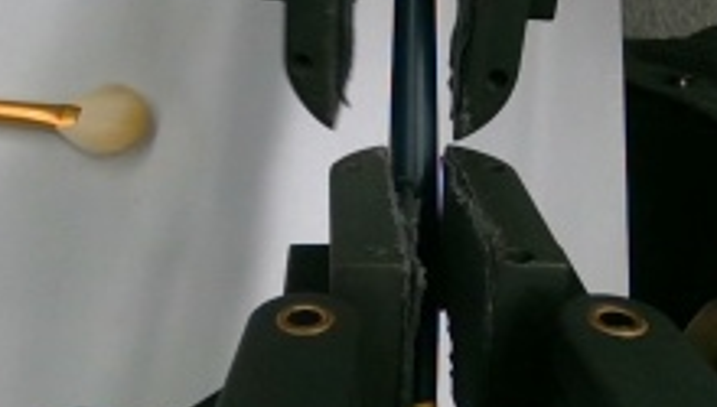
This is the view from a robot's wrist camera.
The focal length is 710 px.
Are the camera and the surface at (686, 151) separated by more than 25 centimeters?
1. No
2. Yes
2
Looking at this photo, is the surface at (206, 320) or the surface at (347, 333) farther from where the picture was taken?
1. the surface at (347, 333)
2. the surface at (206, 320)
2
Give the depth of the surface at (467, 327) relative to the camera.
1. 8 centimeters
2. 4 centimeters
1
From the surface at (37, 63), how far is the surface at (575, 105)?
1. 8 centimeters
2. 18 centimeters
3. 12 centimeters
4. 5 centimeters
2
Find the distance between the surface at (37, 63) and the camera.
1. 12 centimeters
2. 23 centimeters
3. 6 centimeters
2
What distance separates the surface at (686, 151) from the surface at (206, 320)?
1. 52 centimeters
2. 26 centimeters
3. 101 centimeters
4. 197 centimeters
2
